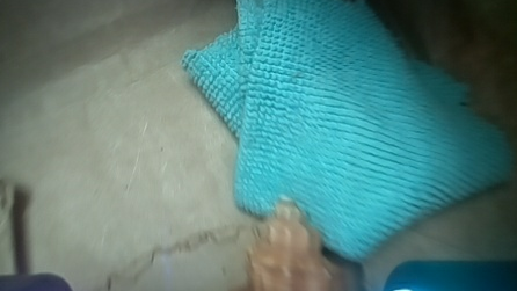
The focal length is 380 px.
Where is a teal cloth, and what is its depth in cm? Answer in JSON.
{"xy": [348, 137], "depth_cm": 10.4}
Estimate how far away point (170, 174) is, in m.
0.128
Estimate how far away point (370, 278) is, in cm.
11.8
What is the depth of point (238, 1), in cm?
11.1
